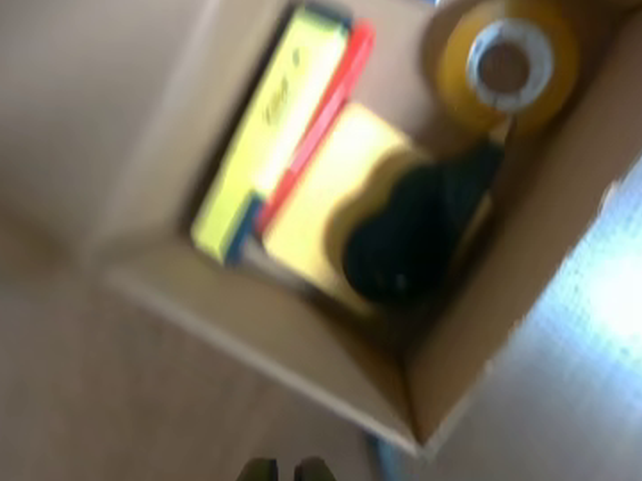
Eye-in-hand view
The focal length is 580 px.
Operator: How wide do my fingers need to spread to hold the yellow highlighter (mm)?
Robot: Just about 25mm.
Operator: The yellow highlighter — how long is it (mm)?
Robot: Best guess, 118mm.
